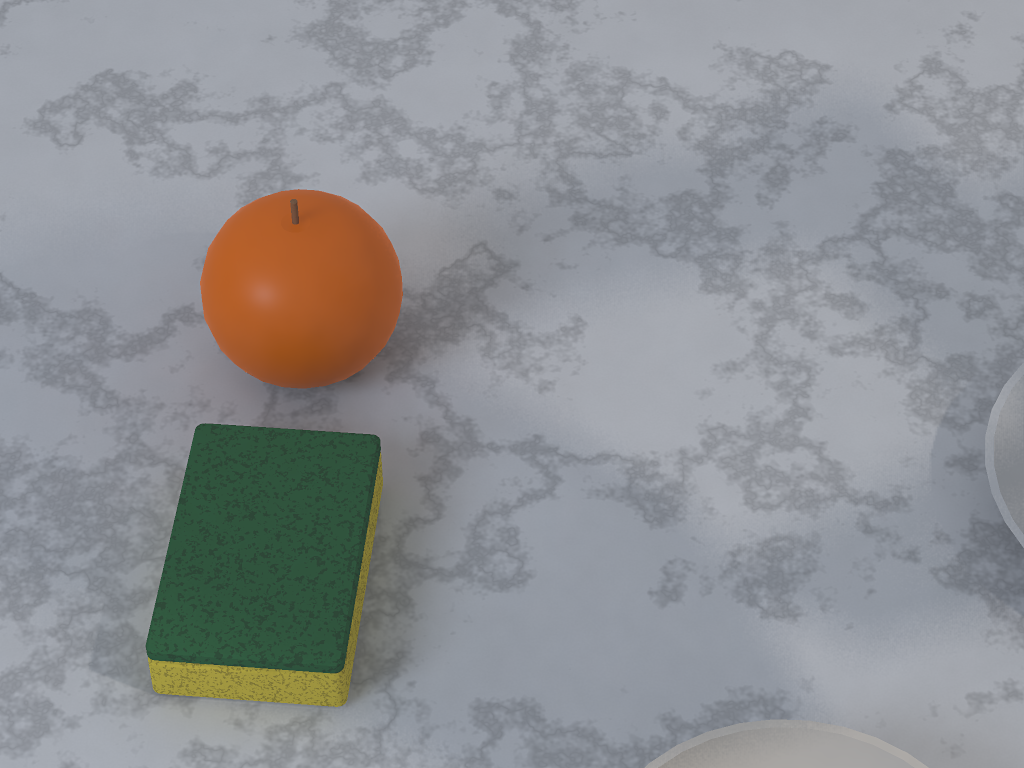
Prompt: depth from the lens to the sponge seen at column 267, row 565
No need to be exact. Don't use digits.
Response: Ninety-three centimetres

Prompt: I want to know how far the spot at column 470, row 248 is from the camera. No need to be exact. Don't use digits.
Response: One hundred six centimetres

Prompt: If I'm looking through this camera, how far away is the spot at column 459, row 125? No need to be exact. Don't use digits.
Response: One hundred eleven centimetres

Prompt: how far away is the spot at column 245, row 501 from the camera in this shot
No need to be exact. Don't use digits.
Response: Ninety-five centimetres

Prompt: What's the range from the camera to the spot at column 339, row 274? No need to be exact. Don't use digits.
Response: Ninety-seven centimetres

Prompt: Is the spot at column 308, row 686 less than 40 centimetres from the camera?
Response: No

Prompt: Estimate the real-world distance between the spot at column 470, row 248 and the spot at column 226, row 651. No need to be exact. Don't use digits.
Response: Twenty-two centimetres

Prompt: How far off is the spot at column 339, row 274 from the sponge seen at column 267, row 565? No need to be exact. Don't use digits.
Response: Eleven centimetres

